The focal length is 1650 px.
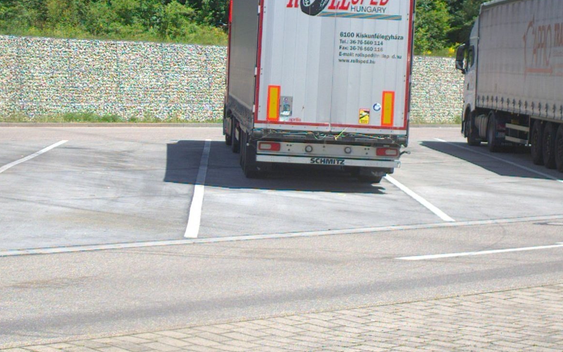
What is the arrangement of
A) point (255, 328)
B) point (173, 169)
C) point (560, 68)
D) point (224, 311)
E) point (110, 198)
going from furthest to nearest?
1. point (560, 68)
2. point (173, 169)
3. point (110, 198)
4. point (224, 311)
5. point (255, 328)

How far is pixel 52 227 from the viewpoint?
19406 mm

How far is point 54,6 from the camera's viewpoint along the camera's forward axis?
55.1 meters

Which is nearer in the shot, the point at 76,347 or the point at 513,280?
the point at 76,347

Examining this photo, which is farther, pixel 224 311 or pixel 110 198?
pixel 110 198

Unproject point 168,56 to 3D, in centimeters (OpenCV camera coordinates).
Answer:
(-372, -393, 5423)

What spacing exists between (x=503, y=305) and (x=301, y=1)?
15.4 meters

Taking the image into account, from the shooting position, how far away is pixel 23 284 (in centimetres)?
1367

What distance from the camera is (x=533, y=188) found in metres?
29.4

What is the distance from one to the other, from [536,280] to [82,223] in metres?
7.37

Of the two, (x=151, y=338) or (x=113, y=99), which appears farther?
(x=113, y=99)

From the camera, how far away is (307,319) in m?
10.5

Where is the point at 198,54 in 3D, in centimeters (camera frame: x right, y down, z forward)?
(-277, -406, 5523)

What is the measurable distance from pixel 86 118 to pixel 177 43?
5.77 metres

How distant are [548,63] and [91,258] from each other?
23269mm

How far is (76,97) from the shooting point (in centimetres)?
5122

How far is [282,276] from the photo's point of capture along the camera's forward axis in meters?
14.7

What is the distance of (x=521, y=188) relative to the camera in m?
29.5

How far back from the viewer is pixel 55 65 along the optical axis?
5072cm

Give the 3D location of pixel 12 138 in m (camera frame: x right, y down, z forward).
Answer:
(-6.46, -0.90, 39.45)

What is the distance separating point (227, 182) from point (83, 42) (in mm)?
24772

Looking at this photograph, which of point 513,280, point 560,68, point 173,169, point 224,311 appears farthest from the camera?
point 560,68

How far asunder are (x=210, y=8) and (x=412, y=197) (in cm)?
3522
